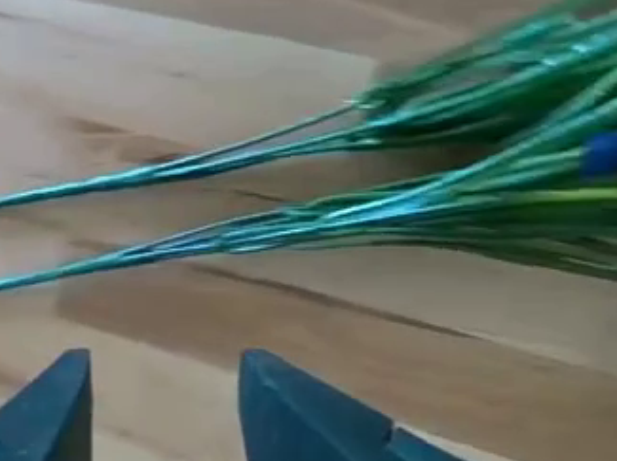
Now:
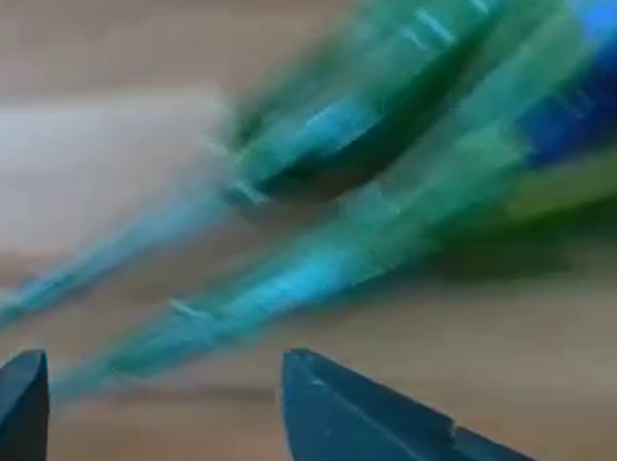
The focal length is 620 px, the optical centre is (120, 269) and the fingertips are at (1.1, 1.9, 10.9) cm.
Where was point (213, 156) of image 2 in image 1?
[350, 109]
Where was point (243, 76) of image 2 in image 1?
[395, 60]
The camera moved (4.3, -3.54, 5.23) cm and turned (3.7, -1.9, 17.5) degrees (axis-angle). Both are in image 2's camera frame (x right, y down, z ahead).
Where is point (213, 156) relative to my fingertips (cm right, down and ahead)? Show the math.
Match in image 1: (350, 109)
Lens distortion: small
With the camera's turn undone = (350, 109) rotated by (-3.7, 1.9, -17.5) degrees = (316, 85)
Shift in x = 316 − 213 = 103 px
Pixels from centre = 316 − 120 = 196 px
Depth = (focal length × move right − pixels from centre × move ahead) ÷ shift = (620 × 4.3 − 196 × 5.23) ÷ 103 = (2666 − 1025.08) ÷ 103 = 1640.92 ÷ 103 = 15.9 cm
Right of the camera = (x − centre x) × depth ÷ focal length = (213 − 120) × 15.9 ÷ 620 = 2.4 cm
Down from the camera = (y − centre y) × depth ÷ focal length = (156 − 269) × 15.9 ÷ 620 = -2.9 cm
Offset = (right, down, depth) − fingertips = (2.4, -2.9, 15.9) − (1.1, 1.9, 10.9) = (1.3, -4.8, 5.0) cm
Is that point where the fingertips would close? no
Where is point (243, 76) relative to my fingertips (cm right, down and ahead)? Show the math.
Match in image 1: (395, 60)
Lens distortion: small
With the camera's turn undone = (395, 60) rotated by (-3.7, 1.9, -17.5) degrees = (344, 26)
Shift in x = 344 − 243 = 101 px
Pixels from centre = 344 − 120 = 224 px
Depth = (focal length × move right − pixels from centre × move ahead) ÷ shift = (620 × 4.3 − 224 × 5.23) ÷ 101 = (2666 − 1171.52) ÷ 101 = 1494.48 ÷ 101 = 14.8 cm
Right of the camera = (x − centre x) × depth ÷ focal length = (243 − 120) × 14.8 ÷ 620 = 2.9 cm
Down from the camera = (y − centre y) × depth ÷ focal length = (76 − 269) × 14.8 ÷ 620 = -4.6 cm
Offset = (right, down, depth) − fingertips = (2.9, -4.6, 14.8) − (1.1, 1.9, 10.9) = (1.8, -6.5, 3.9) cm
Is that point where the fingertips would close? no
